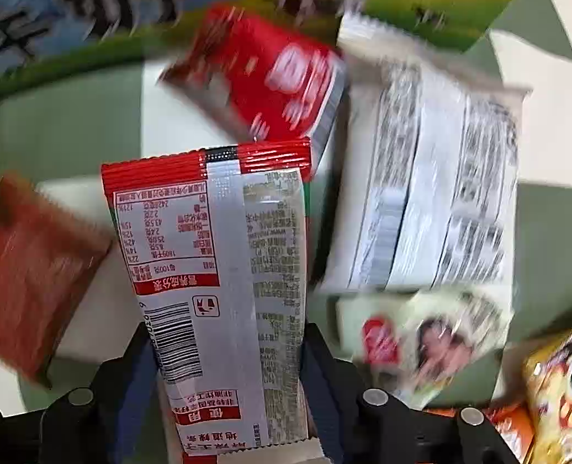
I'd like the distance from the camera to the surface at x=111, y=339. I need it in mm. approx. 119 mm
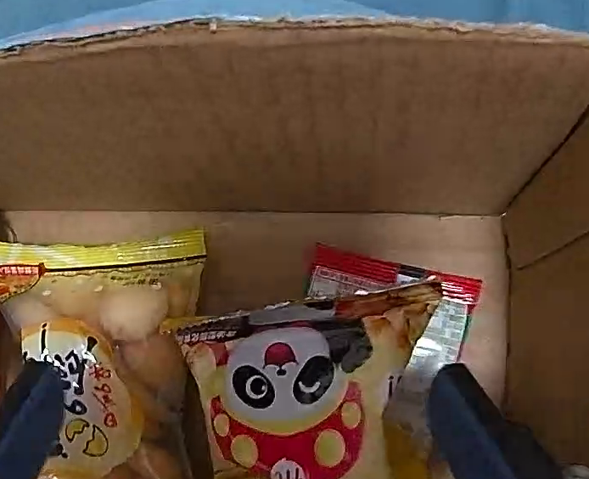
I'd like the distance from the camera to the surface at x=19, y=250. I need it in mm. approx. 173 mm
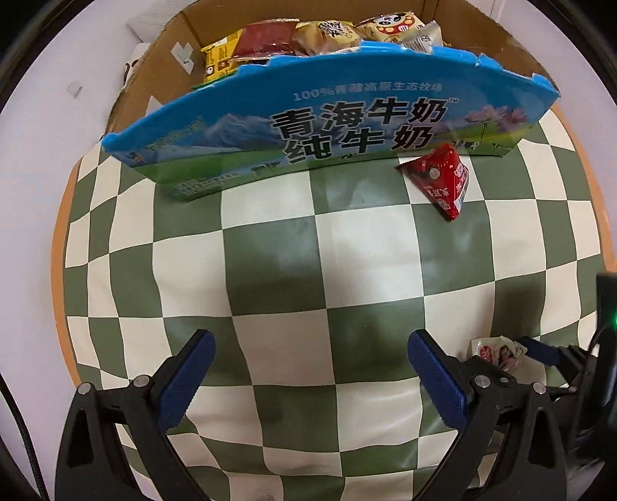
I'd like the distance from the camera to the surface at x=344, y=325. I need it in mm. approx. 171 mm
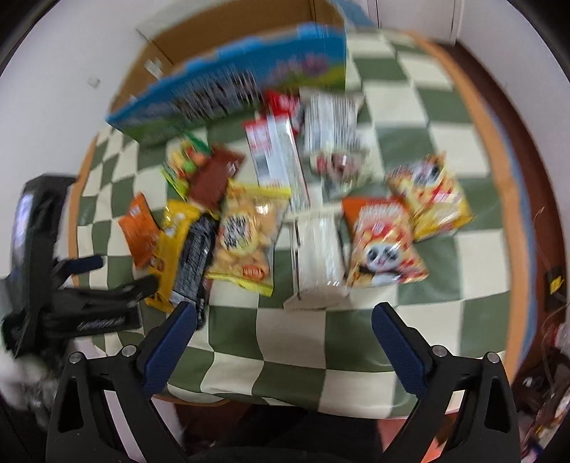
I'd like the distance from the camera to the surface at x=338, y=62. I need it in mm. approx. 175 mm
